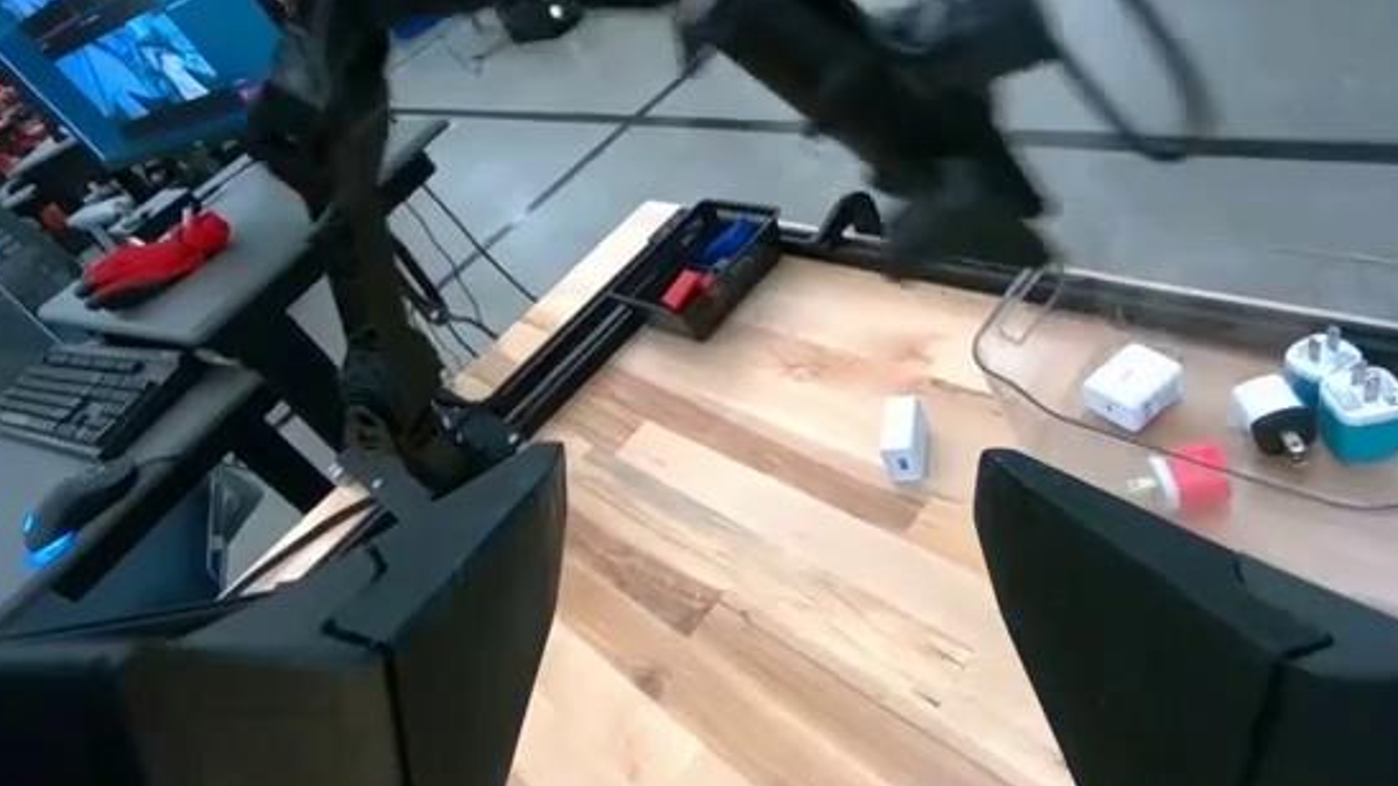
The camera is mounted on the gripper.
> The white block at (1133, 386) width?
roughly 5.5 cm
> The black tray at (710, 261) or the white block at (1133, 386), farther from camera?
The black tray, by depth.
